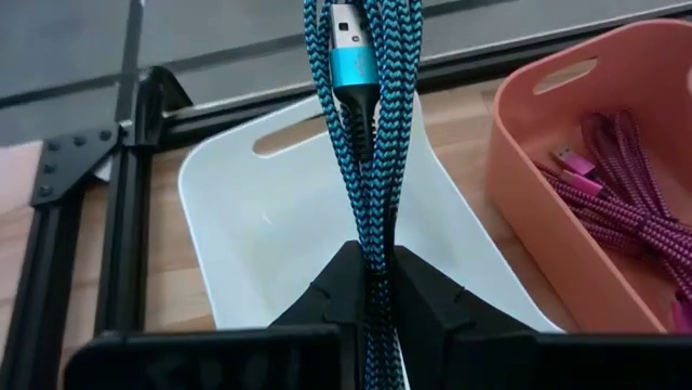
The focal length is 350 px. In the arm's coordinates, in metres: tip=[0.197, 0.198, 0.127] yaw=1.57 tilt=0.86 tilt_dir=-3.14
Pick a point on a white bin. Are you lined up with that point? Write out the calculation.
White bin: pixel (270, 226)
Where the gripper would land if lowered vertically: (381, 259)
Gap right in the image ≈ -0.065 m
Gap up in the image ≈ 0.064 m
Image right, in the arm's axes = (cos(yaw), sin(yaw)) = (cos(1.57), sin(1.57)) = (0.001, 1.000)
Image up, in the arm's axes = (-sin(yaw), cos(yaw)) = (-1.000, 0.001)
Move = gap right × image right + gap up × image up = -0.065 × (0.001, 1.000) + 0.064 × (-1.000, 0.001) = (-0.064, -0.065) m
New position = tip + move = (0.197, 0.198) + (-0.064, -0.065) = (0.133, 0.133) m
Length of the move = √((-0.064)² + (-0.065)²) = 0.091 m
Lined up (within 0.02 m)? 0.091 ≥ 0.02, so no
